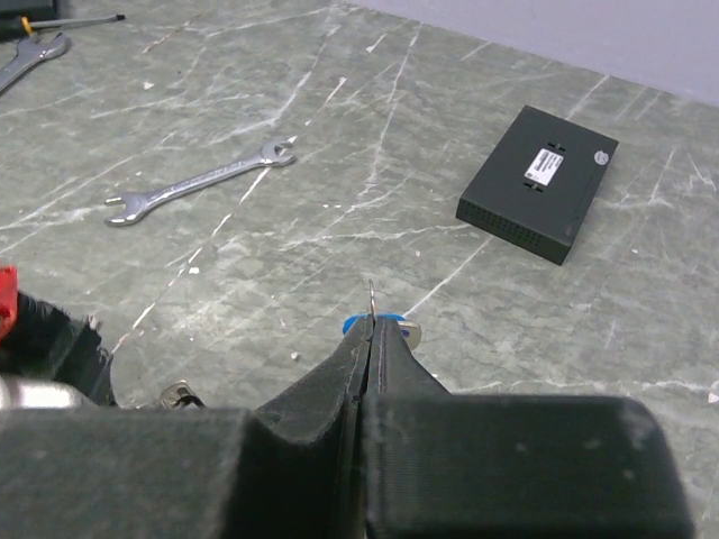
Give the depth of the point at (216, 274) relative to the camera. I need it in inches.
15.3

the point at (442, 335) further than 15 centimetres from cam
Yep

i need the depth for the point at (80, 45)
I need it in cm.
57.4

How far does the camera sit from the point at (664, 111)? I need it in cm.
52.6

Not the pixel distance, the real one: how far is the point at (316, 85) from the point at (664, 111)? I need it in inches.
15.6

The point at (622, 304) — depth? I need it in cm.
37.5

